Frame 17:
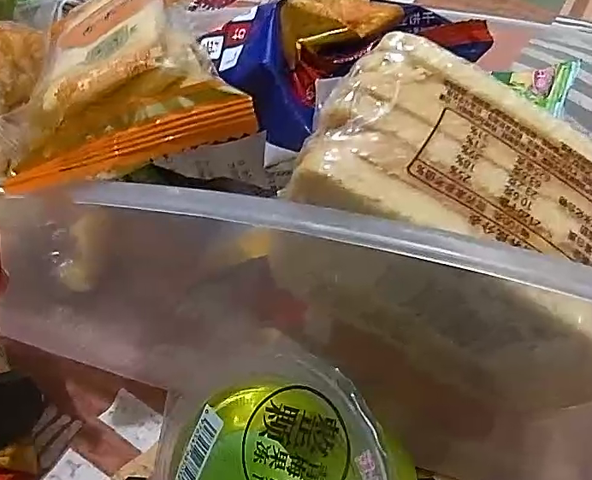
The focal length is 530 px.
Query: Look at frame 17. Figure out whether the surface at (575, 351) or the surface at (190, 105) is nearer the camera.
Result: surface at (575, 351)
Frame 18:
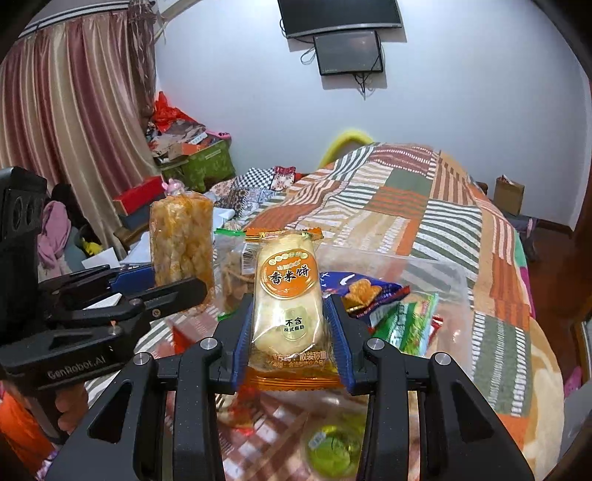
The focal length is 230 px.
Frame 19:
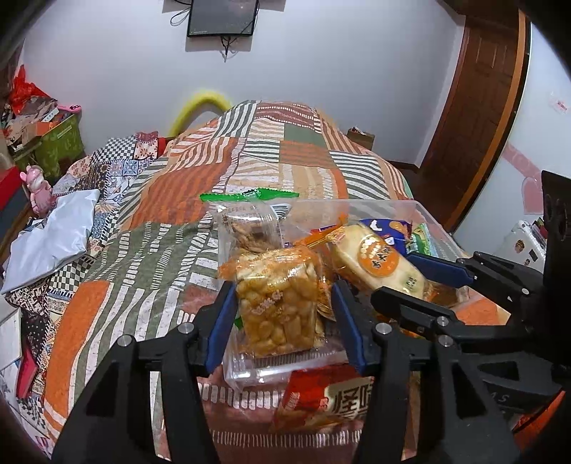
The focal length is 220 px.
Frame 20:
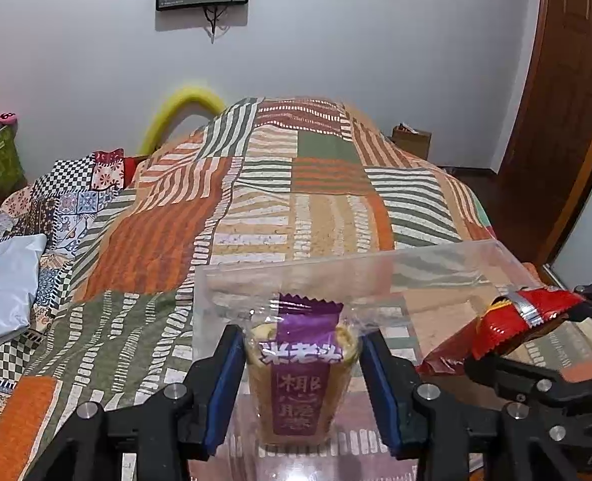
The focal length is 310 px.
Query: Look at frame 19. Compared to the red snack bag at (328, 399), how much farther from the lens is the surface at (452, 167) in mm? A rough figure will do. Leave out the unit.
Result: 1486
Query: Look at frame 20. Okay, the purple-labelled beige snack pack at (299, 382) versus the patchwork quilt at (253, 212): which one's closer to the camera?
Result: purple-labelled beige snack pack
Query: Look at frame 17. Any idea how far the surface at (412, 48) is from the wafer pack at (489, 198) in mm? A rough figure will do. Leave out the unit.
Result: 31
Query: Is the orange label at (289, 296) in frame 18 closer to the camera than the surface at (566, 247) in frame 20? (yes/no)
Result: Yes
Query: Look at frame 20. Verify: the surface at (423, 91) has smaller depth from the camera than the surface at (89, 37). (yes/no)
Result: No
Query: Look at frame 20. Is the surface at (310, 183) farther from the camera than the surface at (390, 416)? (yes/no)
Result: Yes
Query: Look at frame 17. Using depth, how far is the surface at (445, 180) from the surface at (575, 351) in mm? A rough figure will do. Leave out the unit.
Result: 34
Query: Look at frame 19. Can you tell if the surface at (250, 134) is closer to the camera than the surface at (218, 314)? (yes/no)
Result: No
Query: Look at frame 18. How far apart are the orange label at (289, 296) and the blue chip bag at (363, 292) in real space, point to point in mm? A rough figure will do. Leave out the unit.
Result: 82
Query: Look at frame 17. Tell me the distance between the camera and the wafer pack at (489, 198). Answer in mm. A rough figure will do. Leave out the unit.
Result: 81
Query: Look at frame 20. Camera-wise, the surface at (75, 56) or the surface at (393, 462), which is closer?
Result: surface at (393, 462)
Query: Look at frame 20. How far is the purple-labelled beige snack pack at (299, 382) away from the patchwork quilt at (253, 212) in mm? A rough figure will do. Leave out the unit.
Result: 268
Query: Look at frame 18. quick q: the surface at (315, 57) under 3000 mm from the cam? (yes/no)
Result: Yes
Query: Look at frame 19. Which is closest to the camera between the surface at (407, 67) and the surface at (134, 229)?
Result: surface at (134, 229)
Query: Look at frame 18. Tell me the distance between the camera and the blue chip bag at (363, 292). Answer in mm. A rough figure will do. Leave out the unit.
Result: 164
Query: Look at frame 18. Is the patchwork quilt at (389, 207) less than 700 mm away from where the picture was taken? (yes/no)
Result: Yes
